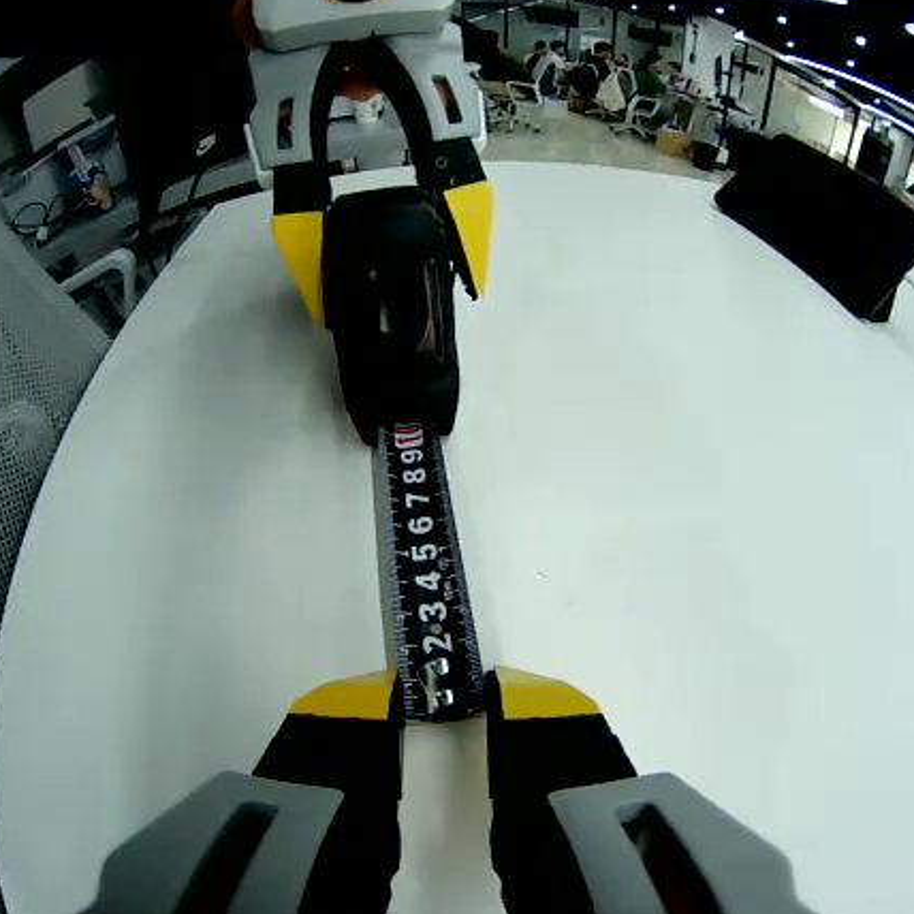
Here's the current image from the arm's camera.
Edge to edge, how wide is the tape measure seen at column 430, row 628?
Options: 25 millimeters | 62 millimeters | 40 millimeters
25 millimeters
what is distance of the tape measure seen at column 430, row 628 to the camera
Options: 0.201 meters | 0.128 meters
0.128 meters
